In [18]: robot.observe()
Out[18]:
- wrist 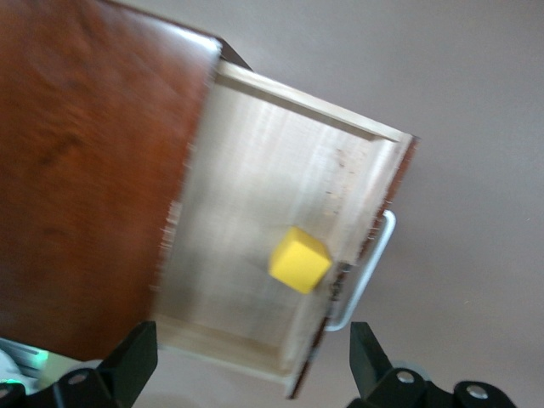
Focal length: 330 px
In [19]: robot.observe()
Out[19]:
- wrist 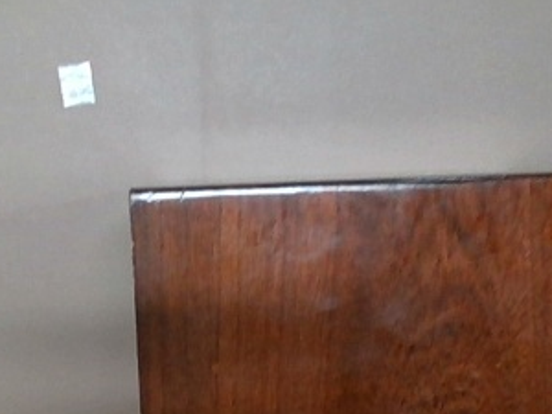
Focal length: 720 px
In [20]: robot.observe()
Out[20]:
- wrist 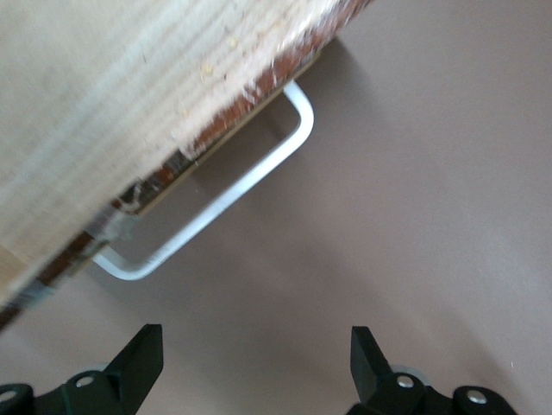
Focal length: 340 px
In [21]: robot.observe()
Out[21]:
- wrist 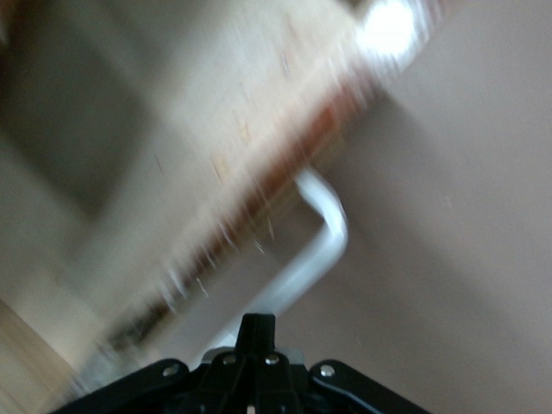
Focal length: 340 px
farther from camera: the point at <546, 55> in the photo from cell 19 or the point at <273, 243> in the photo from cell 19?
the point at <546, 55> in the photo from cell 19

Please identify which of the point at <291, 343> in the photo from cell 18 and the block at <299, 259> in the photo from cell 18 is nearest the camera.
the block at <299, 259> in the photo from cell 18

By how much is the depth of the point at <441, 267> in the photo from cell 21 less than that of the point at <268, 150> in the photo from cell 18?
9.1 cm

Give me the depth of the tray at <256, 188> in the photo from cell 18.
~38.2 cm

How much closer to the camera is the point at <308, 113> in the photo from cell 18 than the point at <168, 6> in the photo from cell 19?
17.4 cm

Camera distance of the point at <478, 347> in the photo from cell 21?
~28.5 cm

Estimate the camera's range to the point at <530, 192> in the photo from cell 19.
~34.6 cm

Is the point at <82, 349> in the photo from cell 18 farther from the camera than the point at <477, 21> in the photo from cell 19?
no

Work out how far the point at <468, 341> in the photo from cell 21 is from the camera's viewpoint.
~28.6 cm

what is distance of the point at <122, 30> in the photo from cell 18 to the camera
~25.8 cm

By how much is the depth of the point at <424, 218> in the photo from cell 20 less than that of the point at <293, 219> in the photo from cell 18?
5.4 cm

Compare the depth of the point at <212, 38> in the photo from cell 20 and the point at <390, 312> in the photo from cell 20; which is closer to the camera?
the point at <212, 38> in the photo from cell 20

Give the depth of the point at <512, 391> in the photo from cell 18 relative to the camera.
~56.9 cm

